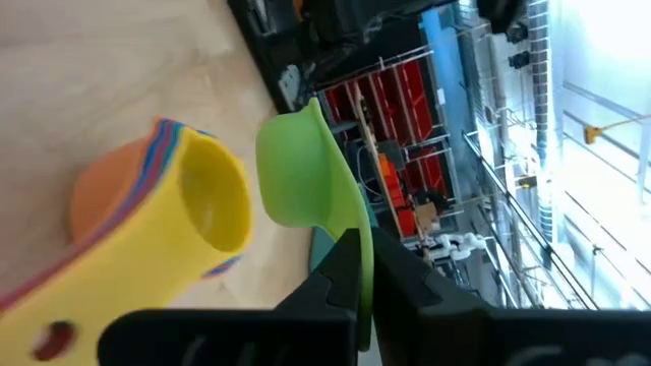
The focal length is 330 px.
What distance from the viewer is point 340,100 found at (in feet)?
11.656

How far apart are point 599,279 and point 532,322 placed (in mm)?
4985

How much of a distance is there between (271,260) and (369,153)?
110.25 inches

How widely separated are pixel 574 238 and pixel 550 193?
2.200 feet

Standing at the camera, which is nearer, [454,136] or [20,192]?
[20,192]

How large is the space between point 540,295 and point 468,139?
7.399ft

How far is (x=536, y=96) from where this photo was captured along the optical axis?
3539 mm

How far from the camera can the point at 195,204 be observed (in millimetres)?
174

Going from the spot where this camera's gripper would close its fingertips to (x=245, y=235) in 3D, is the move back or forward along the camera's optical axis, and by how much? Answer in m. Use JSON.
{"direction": "forward", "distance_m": 0.072}

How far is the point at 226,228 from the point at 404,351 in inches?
5.42

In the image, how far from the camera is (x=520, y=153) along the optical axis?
4.121 meters

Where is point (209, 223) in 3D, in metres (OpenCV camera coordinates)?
(-0.064, 0.021, 0.179)

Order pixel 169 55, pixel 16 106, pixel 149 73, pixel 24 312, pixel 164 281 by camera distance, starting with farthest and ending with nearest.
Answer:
1. pixel 169 55
2. pixel 149 73
3. pixel 16 106
4. pixel 164 281
5. pixel 24 312

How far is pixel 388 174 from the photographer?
323.1 cm

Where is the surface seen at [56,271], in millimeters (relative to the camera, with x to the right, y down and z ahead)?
(-78, 25, 94)

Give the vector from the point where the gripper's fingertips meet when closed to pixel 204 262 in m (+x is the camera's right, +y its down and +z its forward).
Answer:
(-0.063, 0.015, 0.032)

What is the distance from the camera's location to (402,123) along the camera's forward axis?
394.3cm

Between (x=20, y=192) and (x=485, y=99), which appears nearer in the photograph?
(x=20, y=192)

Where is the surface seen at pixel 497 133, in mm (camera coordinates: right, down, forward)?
(2185, -661, 4179)

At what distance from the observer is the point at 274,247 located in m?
0.358

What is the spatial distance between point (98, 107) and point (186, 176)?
0.078 metres

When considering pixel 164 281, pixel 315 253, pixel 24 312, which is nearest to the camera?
pixel 24 312

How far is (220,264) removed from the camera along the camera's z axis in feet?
0.491

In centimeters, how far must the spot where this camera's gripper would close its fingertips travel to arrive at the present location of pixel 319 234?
36.3

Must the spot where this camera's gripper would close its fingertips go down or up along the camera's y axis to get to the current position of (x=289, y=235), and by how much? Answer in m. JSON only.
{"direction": "down", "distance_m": 0.043}

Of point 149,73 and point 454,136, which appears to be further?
point 454,136

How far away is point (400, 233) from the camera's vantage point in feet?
11.474
